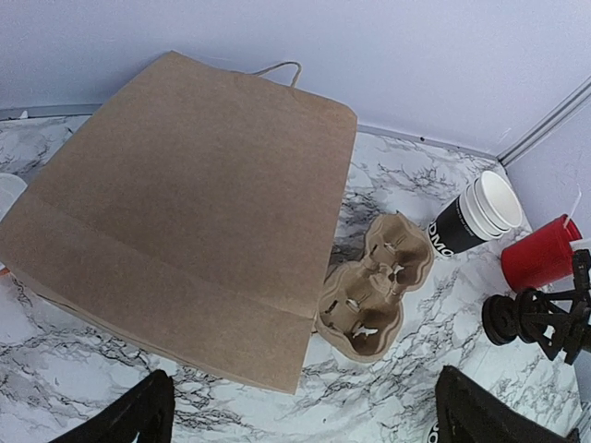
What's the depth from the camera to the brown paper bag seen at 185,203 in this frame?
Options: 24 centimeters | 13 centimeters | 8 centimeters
24 centimeters
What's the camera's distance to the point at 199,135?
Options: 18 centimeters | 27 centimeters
27 centimeters
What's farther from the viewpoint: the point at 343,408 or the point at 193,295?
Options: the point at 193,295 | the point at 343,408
the point at 343,408
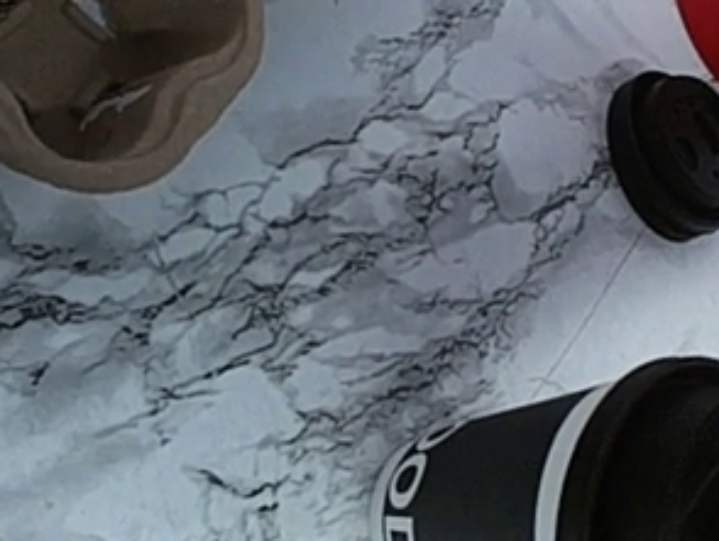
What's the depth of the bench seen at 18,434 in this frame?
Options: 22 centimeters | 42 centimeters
22 centimeters
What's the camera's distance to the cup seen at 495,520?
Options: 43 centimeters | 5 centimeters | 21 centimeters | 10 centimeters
21 centimeters
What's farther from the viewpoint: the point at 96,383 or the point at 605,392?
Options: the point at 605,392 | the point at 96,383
the point at 96,383
